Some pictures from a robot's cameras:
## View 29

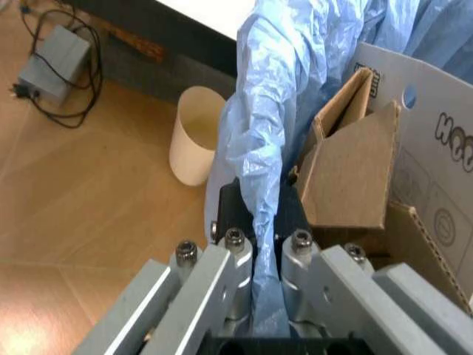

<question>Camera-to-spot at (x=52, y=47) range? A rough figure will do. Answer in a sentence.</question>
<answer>In camera coordinates, the spot at (x=52, y=47) has a depth of 899 mm.</answer>
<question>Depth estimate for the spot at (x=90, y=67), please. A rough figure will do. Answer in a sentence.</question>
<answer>The range from the camera to the spot at (x=90, y=67) is 994 mm.</answer>
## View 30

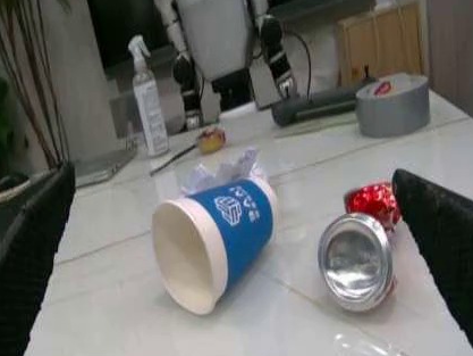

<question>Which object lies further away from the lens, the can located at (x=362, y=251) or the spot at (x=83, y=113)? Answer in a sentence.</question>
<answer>Measured from the camera, the farther of the can located at (x=362, y=251) and the spot at (x=83, y=113) is the spot at (x=83, y=113).</answer>
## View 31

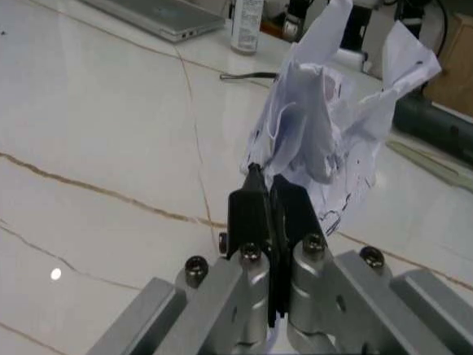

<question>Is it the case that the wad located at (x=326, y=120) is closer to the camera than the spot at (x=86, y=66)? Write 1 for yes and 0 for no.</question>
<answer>1</answer>
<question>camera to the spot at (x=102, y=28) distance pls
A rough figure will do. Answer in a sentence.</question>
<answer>Looking through the camera, the spot at (x=102, y=28) is about 489 mm away.</answer>
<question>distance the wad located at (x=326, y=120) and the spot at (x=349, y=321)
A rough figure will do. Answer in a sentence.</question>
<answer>As the crow flies, the wad located at (x=326, y=120) to the spot at (x=349, y=321) is 80 mm.</answer>
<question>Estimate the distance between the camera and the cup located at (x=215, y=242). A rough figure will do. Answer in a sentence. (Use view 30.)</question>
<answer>The cup located at (x=215, y=242) has a depth from the camera of 318 mm.</answer>
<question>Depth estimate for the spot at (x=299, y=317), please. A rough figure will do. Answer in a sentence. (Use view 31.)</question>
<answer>The spot at (x=299, y=317) has a depth from the camera of 94 mm.</answer>
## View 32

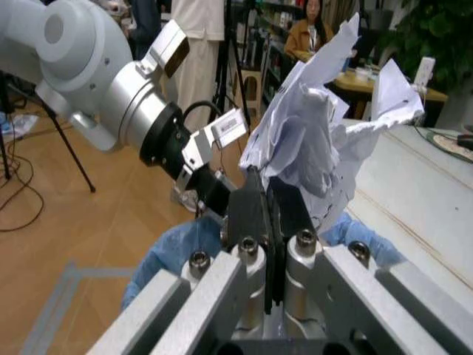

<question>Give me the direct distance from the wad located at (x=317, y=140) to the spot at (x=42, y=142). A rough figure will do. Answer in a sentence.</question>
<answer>The distance separating the wad located at (x=317, y=140) and the spot at (x=42, y=142) is roughly 2378 mm.</answer>
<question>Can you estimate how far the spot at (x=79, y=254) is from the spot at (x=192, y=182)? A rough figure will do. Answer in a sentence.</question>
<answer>In the real scene, the spot at (x=192, y=182) and the spot at (x=79, y=254) are separated by 1190 mm, point to point.</answer>
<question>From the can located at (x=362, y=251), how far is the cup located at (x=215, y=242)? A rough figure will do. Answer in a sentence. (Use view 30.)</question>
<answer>The distance of the can located at (x=362, y=251) from the cup located at (x=215, y=242) is about 117 mm.</answer>
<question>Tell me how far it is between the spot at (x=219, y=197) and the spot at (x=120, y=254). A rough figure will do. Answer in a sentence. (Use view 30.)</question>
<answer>The actual distance between the spot at (x=219, y=197) and the spot at (x=120, y=254) is close to 208 mm.</answer>
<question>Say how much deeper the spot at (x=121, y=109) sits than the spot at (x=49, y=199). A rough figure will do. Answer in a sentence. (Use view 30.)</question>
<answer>Behind the spot at (x=49, y=199), at a greater camera distance, sits the spot at (x=121, y=109), by 2132 mm.</answer>
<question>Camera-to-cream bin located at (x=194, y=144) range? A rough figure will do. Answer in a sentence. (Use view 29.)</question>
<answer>The range from the camera to the cream bin located at (x=194, y=144) is 800 mm.</answer>
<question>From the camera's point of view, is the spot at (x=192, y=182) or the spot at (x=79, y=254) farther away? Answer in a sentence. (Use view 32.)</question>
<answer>Comparing how far the spot at (x=79, y=254) and the spot at (x=192, y=182) are from the camera, the farther is the spot at (x=79, y=254).</answer>
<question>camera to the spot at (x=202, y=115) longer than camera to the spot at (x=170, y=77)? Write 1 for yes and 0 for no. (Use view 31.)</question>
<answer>0</answer>
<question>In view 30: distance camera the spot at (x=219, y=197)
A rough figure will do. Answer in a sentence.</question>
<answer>The spot at (x=219, y=197) has a depth from the camera of 353 mm.</answer>
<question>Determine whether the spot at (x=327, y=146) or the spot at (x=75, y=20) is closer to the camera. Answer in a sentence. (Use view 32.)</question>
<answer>Comparing how far the spot at (x=327, y=146) and the spot at (x=75, y=20) are from the camera, the nearer is the spot at (x=327, y=146).</answer>
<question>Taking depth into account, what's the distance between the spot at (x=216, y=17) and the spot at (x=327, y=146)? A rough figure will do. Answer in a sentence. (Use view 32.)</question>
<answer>In the real scene, the spot at (x=216, y=17) and the spot at (x=327, y=146) are separated by 1219 mm, point to point.</answer>
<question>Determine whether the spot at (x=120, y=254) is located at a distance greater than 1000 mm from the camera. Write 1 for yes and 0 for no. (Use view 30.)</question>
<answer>0</answer>
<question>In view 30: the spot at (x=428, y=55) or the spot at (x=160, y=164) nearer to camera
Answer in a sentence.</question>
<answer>Looking at the spot at (x=428, y=55) and the spot at (x=160, y=164), the camera sits closer to the spot at (x=160, y=164).</answer>
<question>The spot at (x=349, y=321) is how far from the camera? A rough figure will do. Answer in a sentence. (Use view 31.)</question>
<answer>The z-distance from the camera to the spot at (x=349, y=321) is 73 mm.</answer>
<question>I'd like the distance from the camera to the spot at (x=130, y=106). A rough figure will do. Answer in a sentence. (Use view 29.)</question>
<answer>The range from the camera to the spot at (x=130, y=106) is 1016 mm.</answer>
